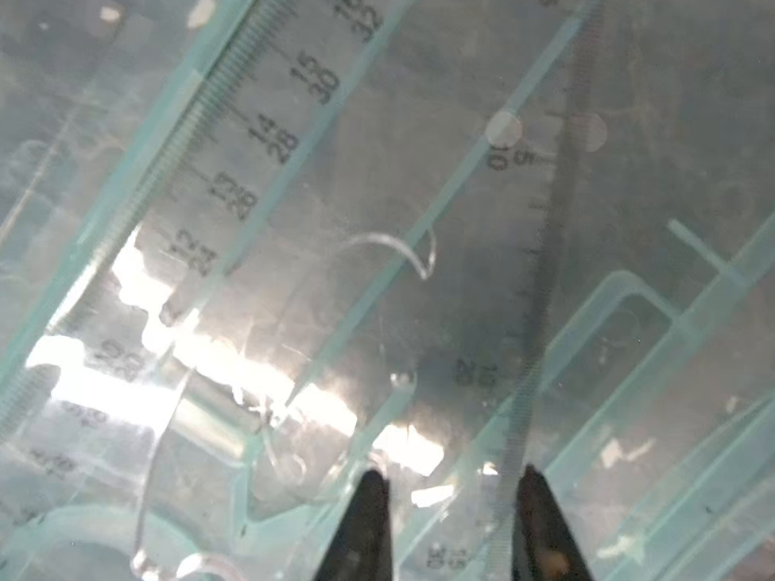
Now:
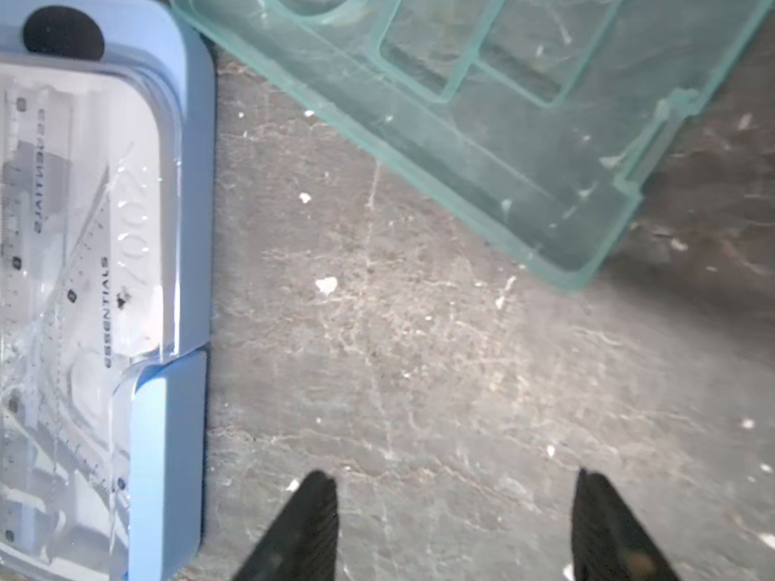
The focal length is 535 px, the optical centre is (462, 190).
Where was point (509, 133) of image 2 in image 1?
out of view
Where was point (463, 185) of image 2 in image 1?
out of view
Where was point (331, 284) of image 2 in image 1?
out of view
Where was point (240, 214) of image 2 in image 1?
out of view
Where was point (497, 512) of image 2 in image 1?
out of view
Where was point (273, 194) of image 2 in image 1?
out of view
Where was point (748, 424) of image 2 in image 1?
out of view
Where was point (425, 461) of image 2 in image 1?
out of view
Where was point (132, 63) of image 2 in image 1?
out of view
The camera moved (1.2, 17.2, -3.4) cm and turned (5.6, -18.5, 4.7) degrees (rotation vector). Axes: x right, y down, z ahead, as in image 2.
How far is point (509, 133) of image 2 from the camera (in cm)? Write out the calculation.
In image 1: out of view, so can't triangulate
Estimated depth ≈ 15.1 cm
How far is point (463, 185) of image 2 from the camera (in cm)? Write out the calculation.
In image 1: out of view, so can't triangulate
Estimated depth ≈ 15.6 cm
